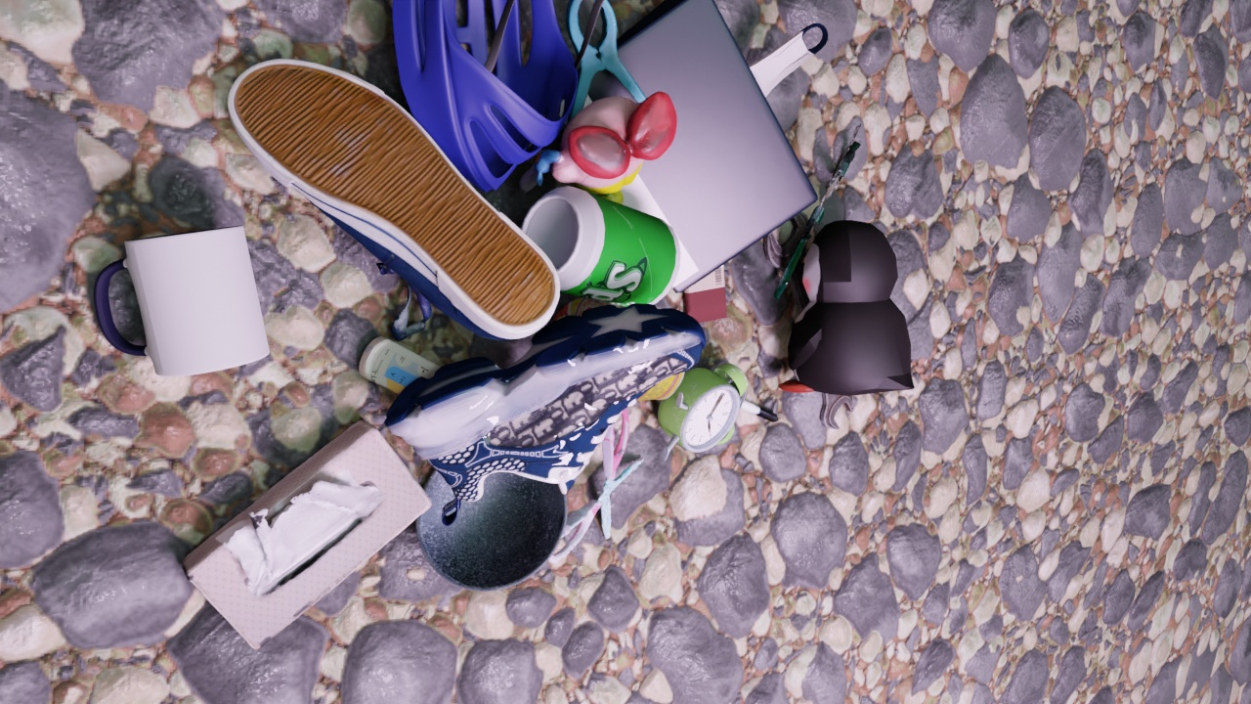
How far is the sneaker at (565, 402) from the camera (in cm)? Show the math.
Opposite edges: (417, 454), (707, 339)
Actual size parallel to the image plane ~ 26.1 cm
Size in pixels = sqrt((707 - 417)**2 + (454 - 339)**2) = 312 px
Focal length ~ 900 px
Distance = focal length * actual size / size in pixels = 900 * 26.1 / 312 = 75.3 cm
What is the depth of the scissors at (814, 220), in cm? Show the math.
Opposite edges: (854, 140), (774, 297)
Actual size parallel to the image plane ~ 18.9 cm
Size in pixels = sqrt((854 - 774)**2 + (297 - 140)**2) = 176 px
Distance = focal length * actual size / size in pixels = 900 * 18.9 / 176 = 96.6 cm
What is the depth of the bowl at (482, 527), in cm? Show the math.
Opposite edges: (416, 529), (563, 529)
Actual size parallel to the image plane ~ 13.3 cm
Size in pixels = 563 - 416 = 147 px
Distance = focal length * actual size / size in pixels = 900 * 13.3 / 147 = 81.4 cm
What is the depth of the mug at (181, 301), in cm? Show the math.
Opposite edges: (97, 318), (257, 292)
Actual size parallel to the image plane ~ 11.8 cm
Size in pixels = sqrt((257 - 97)**2 + (318 - 292)**2) = 162 px
Distance = focal length * actual size / size in pixels = 900 * 11.8 / 162 = 65.6 cm
